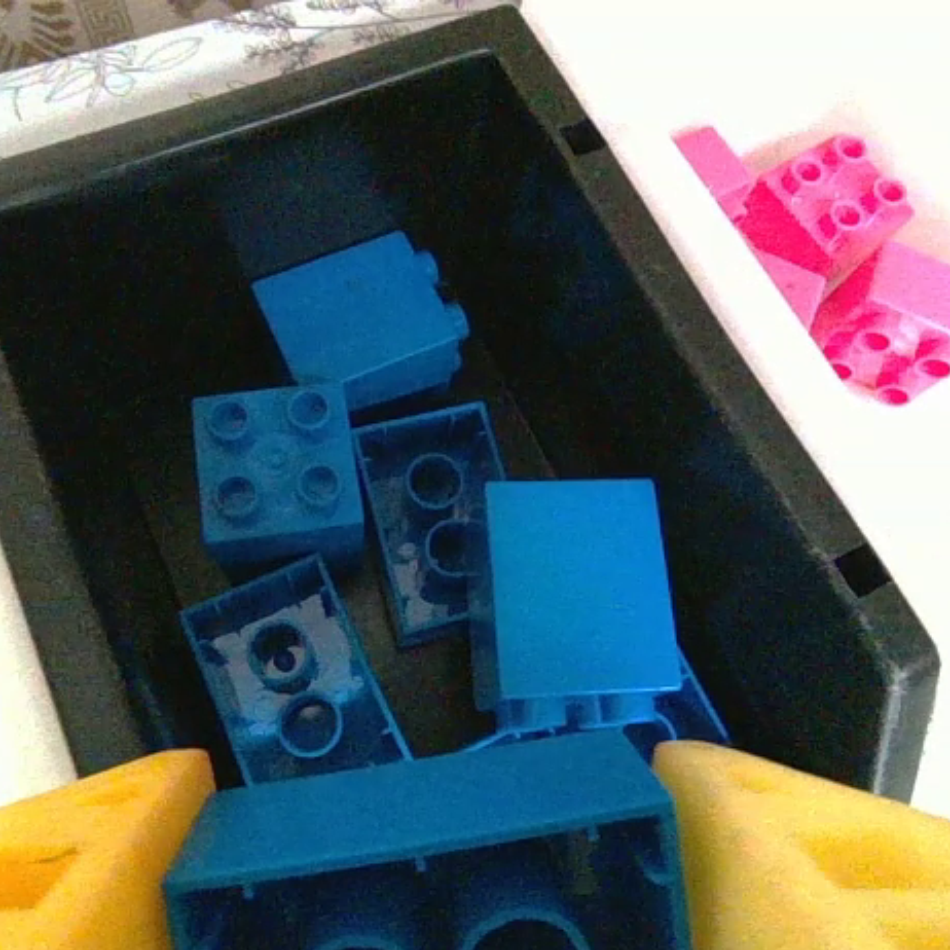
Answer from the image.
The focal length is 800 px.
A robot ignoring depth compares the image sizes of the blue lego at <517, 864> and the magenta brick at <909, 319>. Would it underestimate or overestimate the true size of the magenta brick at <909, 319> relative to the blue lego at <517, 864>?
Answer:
Underestimate.
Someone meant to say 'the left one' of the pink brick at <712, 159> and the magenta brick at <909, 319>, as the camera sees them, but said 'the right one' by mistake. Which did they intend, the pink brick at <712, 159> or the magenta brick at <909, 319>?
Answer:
The pink brick.
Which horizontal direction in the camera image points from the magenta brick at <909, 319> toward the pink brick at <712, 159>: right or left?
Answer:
Left.
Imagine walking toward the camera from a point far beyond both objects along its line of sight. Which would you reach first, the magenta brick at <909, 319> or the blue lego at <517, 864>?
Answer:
The magenta brick.
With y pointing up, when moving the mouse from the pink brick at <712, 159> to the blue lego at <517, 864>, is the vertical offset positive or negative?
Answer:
Negative.
